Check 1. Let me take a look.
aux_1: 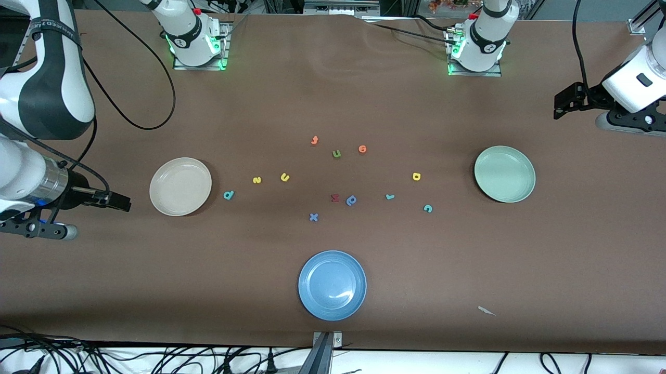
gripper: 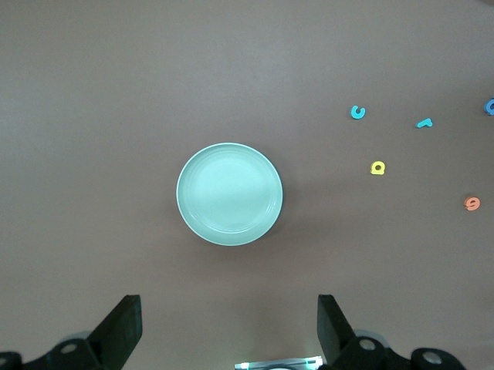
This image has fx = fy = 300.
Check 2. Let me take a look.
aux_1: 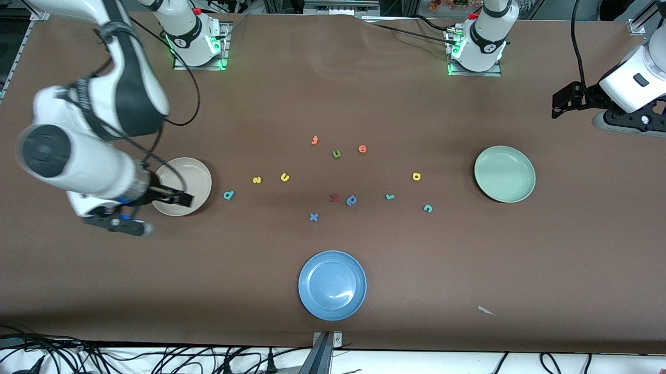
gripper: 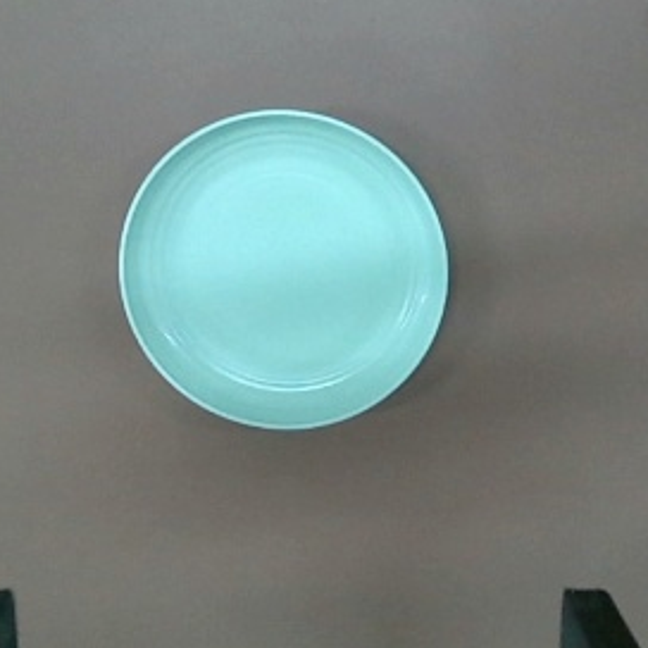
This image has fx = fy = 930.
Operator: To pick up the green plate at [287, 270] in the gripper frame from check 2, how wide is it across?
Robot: That'd be about 199 mm.
